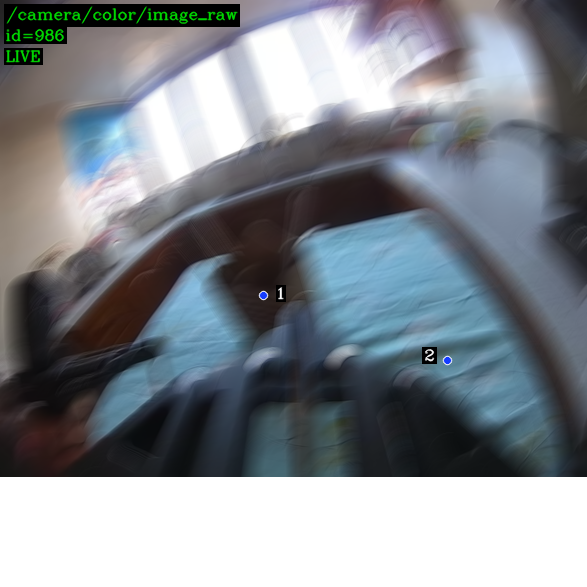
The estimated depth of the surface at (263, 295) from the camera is thirty centimetres.
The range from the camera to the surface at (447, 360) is twenty-one centimetres.
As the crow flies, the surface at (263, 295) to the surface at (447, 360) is twenty-seven centimetres.
